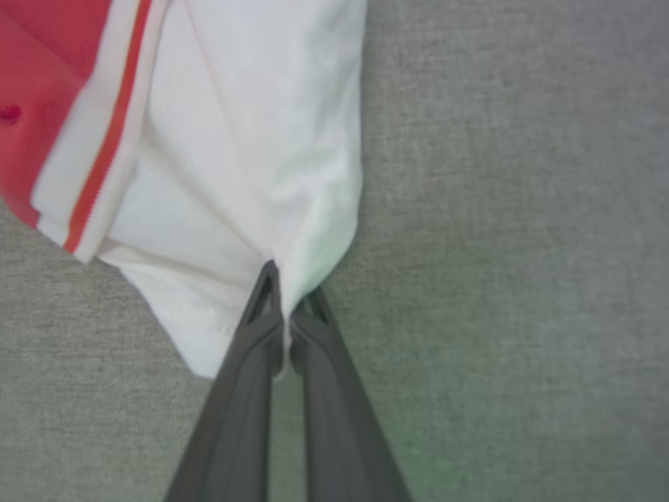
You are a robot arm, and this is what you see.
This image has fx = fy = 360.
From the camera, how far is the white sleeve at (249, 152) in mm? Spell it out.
Ninety-nine millimetres.

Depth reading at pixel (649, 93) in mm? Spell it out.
One hundred eighteen millimetres.

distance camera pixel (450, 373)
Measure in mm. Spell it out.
One hundred eleven millimetres.

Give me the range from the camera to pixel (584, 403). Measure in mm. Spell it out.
One hundred thirteen millimetres.

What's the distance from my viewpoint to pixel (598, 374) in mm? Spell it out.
One hundred fourteen millimetres.

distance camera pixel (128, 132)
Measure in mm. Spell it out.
One hundred one millimetres.

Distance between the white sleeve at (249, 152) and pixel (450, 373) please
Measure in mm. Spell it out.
Eighty-nine millimetres.

